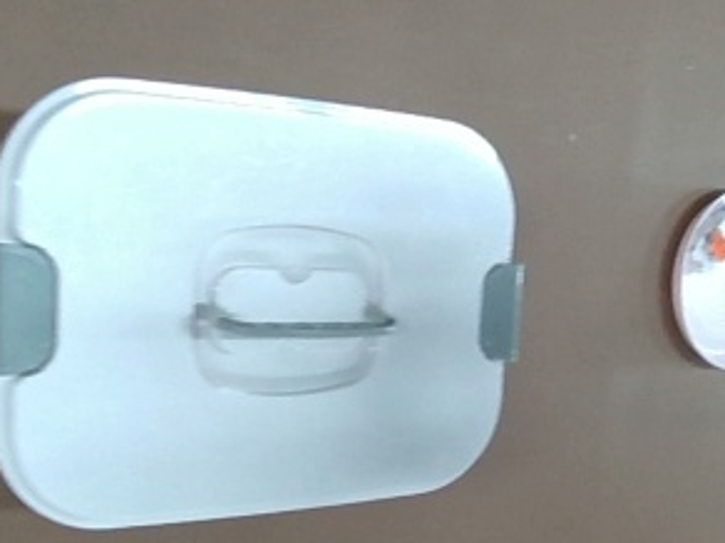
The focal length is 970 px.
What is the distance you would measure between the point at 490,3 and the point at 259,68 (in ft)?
0.71

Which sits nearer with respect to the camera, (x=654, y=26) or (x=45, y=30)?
(x=45, y=30)

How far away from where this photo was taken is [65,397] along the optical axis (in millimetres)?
486

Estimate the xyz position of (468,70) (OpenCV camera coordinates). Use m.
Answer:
(0.085, -0.162, 0.793)

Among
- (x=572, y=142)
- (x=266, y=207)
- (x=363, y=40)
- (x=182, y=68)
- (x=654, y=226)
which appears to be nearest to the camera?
(x=266, y=207)

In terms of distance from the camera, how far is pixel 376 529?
77.9cm

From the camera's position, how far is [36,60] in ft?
2.03

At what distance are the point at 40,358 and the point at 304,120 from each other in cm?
19.5

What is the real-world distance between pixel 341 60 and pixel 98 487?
0.38 metres

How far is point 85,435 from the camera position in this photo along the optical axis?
493mm

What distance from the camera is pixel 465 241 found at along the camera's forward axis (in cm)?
61.2

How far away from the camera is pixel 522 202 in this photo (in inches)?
32.83

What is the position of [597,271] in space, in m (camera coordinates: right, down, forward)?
(0.214, 0.001, 0.887)

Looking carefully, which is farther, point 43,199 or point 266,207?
point 266,207

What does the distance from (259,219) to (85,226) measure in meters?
0.10

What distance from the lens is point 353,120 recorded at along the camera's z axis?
0.57 meters

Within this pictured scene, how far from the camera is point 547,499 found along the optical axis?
0.88 metres
